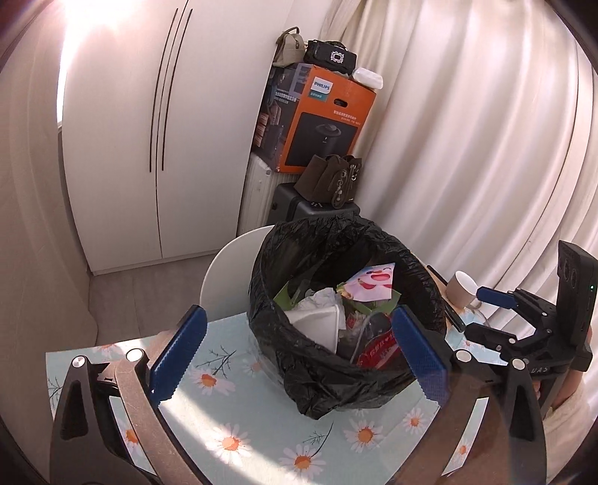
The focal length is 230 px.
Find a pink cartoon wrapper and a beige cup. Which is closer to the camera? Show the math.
Pink cartoon wrapper: at (374, 285), depth ≈ 29.4 cm
Beige cup: at (462, 289), depth ≈ 49.4 cm
Depths: 29.4 < 49.4
Closer: pink cartoon wrapper
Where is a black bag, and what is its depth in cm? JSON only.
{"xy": [299, 358], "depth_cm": 16.5}
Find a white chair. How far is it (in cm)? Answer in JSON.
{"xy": [228, 269], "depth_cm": 41.0}
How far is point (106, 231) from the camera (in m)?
0.913
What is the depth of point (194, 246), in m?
1.347
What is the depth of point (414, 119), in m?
0.856
